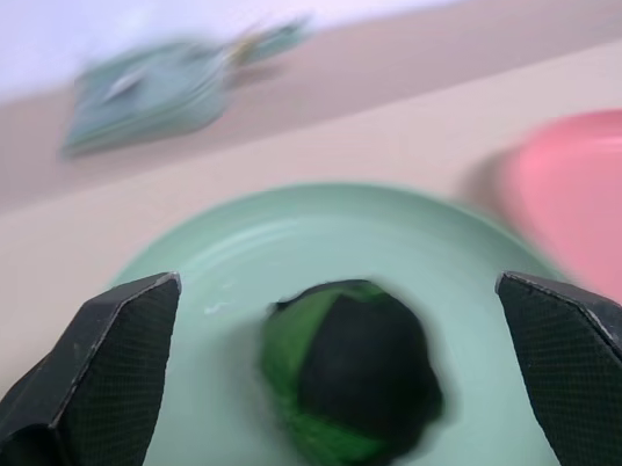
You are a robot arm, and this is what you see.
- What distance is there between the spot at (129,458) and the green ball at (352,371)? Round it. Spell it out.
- seven centimetres
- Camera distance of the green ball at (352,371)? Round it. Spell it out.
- thirteen centimetres
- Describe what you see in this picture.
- A blurry green and black ball-like object rests on a pale green plate between two dark gripper fingers, with part of a pink dish to the right and a bluish-green cloth-like item behind.
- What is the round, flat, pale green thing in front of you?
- A plate
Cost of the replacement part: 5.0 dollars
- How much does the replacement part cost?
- 5.0 dollars
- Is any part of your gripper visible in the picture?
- Yes, two dark gripper fingers show at the left and right edges.
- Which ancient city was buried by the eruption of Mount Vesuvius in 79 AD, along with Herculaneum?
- Pompeii
